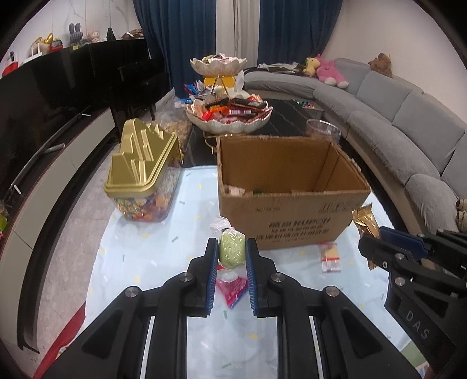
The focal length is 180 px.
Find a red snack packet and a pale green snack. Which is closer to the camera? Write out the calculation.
Red snack packet: at (232, 290), depth ≈ 24.9 cm
Pale green snack: at (232, 240), depth ≈ 11.6 cm
Compare the depths: 11.6 < 24.9
Closer: pale green snack
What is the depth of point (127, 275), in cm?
27.4
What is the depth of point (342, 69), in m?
1.602
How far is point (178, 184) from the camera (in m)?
0.436
